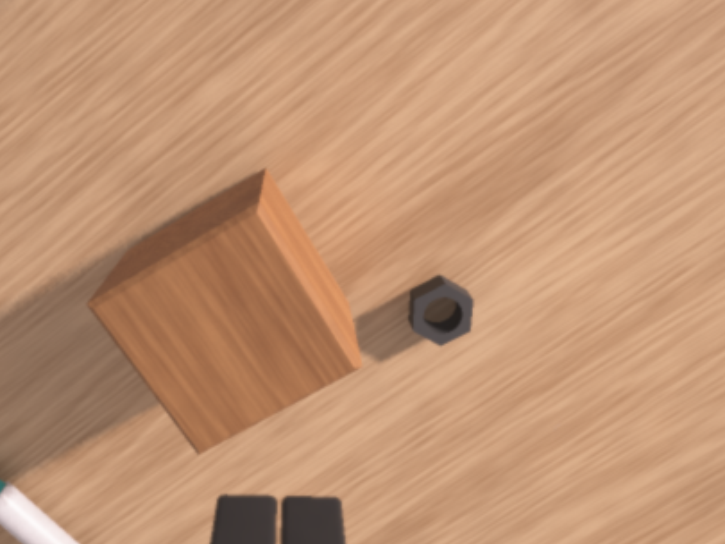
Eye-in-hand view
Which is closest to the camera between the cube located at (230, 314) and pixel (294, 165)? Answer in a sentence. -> Of the cube located at (230, 314) and pixel (294, 165), the lower depth value goes to the cube located at (230, 314).
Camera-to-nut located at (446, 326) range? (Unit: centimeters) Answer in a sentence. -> Relative to the camera, the nut located at (446, 326) sits at a depth of 20.4 cm.
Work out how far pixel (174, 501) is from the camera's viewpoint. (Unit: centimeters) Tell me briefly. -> Pixel (174, 501) lies at roughly 21.9 cm from the camera.
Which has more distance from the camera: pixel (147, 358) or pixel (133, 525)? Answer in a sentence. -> Of pixel (133, 525) and pixel (147, 358), the one with the larger depth is pixel (133, 525).
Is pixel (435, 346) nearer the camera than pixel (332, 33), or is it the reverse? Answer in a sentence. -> Of pixel (435, 346) and pixel (332, 33), the lower depth value goes to pixel (332, 33).
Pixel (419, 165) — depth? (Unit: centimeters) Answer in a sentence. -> Seen from the camera, pixel (419, 165) lies at a depth of 19.3 cm.
